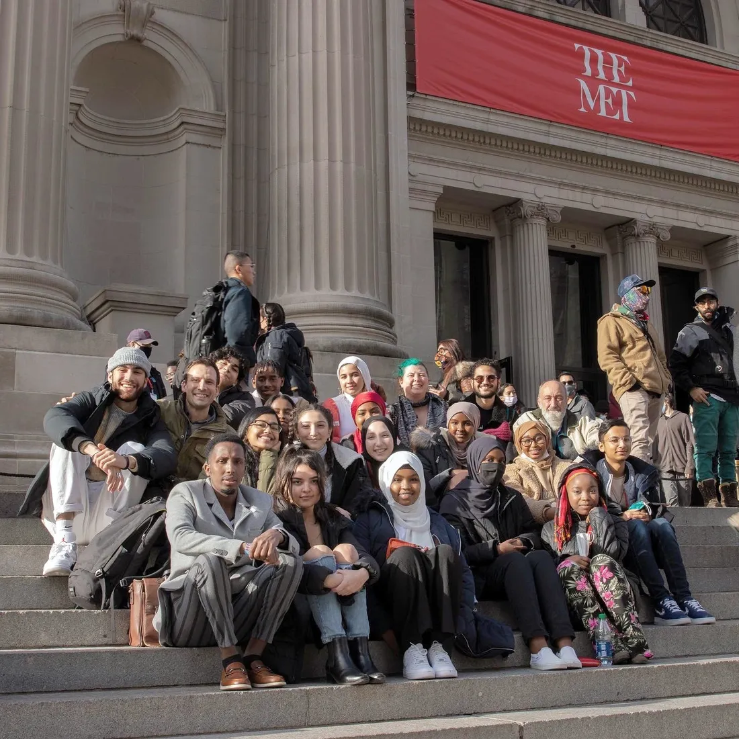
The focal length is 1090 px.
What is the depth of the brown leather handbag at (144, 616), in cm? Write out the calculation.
Endpoints: (147, 577), (147, 647)
Physical size ≈ 37.2 cm
Size in pixels = 647 − 577 = 70 px
Distance = focal length × physical size ÷ size in pixels = 1090 × 37.2 ÷ 70 = 579.3 cm
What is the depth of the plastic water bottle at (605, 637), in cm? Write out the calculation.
Endpoints: (604, 613), (603, 666)
Physical size ≈ 32.8 cm
Size in pixels = √((604 − 603)² + (666 − 613)²) = 53 px
Distance = focal length × physical size ÷ size in pixels = 1090 × 32.8 ÷ 53 = 674.6 cm
